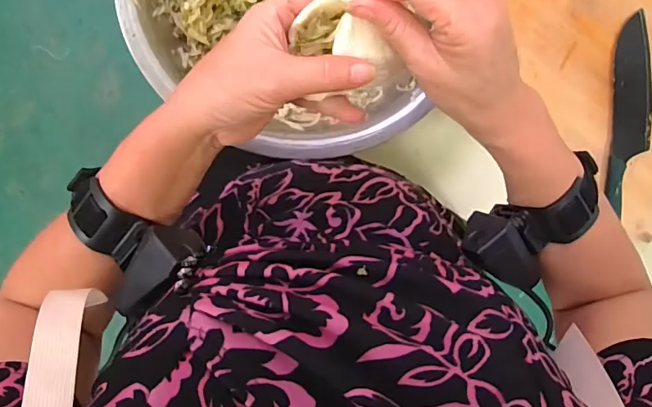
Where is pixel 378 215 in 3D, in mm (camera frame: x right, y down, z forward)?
(37, 9, 361)

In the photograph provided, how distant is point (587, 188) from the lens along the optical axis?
298 millimetres

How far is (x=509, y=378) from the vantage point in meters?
0.21

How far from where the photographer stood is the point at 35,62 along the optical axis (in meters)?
1.13

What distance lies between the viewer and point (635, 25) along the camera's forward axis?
0.50m

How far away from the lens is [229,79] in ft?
0.83

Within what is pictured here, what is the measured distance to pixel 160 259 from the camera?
0.889 feet

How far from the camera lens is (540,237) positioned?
1.042 ft

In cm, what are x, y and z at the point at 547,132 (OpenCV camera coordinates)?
(13.5, -3.7, 28.2)

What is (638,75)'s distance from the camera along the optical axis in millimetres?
514

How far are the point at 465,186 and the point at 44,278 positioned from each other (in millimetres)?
422

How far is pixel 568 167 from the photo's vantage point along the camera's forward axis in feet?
0.96

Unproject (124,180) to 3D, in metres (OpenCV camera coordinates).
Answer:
(-0.116, -0.011, 0.276)

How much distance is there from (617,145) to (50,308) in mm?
589
